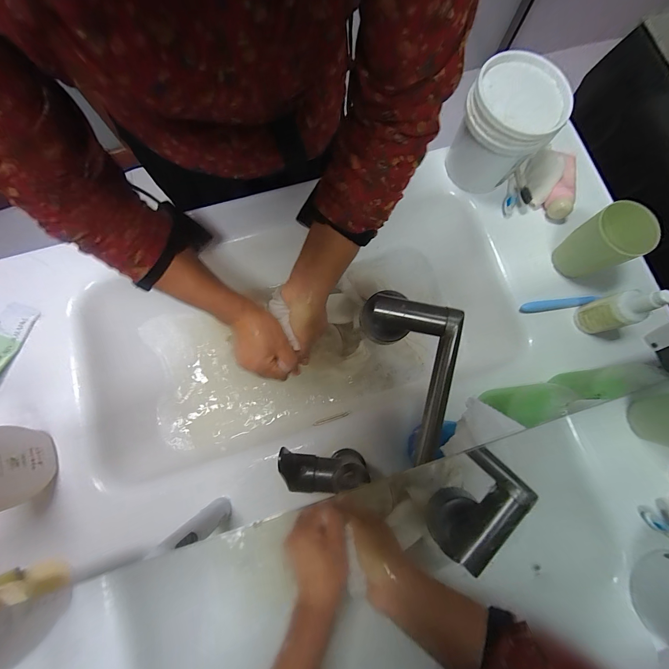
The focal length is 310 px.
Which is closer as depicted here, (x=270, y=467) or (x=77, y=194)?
(x=77, y=194)

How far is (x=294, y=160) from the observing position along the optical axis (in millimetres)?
432

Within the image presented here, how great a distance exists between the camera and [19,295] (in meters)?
0.458

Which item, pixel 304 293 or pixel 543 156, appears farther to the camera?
pixel 543 156

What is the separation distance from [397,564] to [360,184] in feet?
1.358

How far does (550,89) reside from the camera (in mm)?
404

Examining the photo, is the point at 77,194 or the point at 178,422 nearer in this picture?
the point at 77,194

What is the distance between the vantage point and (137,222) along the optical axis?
0.316 metres

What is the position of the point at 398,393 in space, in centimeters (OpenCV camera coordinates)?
(11.0, 10.1, 52.1)

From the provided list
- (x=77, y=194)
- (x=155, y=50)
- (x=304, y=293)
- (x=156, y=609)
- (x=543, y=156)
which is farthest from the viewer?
(x=543, y=156)

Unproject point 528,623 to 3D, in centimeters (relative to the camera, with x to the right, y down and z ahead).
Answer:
(26.1, 38.9, 41.1)

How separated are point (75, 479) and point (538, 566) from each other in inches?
25.85

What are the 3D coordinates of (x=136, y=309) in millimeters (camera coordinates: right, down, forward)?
(-344, -43, 531)

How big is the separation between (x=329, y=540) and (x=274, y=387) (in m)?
0.251

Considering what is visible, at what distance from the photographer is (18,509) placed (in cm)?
39.9

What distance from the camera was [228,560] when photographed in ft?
1.591

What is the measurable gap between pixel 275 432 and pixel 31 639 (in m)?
0.340

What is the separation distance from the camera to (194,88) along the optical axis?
0.760 ft

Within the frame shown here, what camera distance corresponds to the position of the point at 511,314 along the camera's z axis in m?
0.489

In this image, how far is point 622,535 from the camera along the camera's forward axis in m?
0.423

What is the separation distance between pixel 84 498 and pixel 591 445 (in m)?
0.716

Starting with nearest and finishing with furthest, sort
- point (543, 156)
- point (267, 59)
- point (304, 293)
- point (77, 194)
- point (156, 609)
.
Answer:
point (267, 59), point (77, 194), point (304, 293), point (156, 609), point (543, 156)

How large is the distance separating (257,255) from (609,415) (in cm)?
59.3
